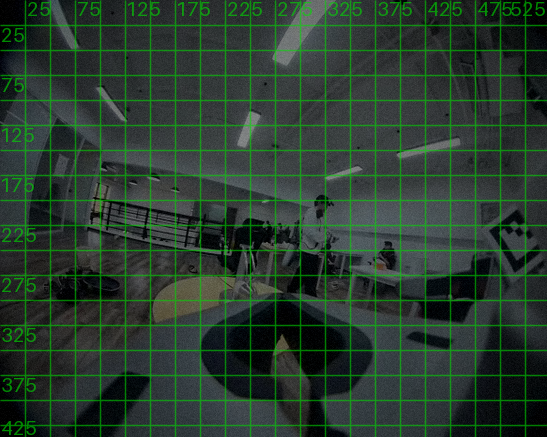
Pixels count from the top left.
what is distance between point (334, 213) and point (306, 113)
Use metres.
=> about 3.89 meters
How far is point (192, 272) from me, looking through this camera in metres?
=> about 2.37 meters
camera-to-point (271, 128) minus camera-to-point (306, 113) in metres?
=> about 0.84 meters
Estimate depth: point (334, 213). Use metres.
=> about 5.38 meters
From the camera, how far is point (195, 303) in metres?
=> about 0.47 meters
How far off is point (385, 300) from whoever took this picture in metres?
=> about 2.20 meters
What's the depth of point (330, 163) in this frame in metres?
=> about 3.91 meters
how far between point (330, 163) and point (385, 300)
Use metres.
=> about 3.83 meters
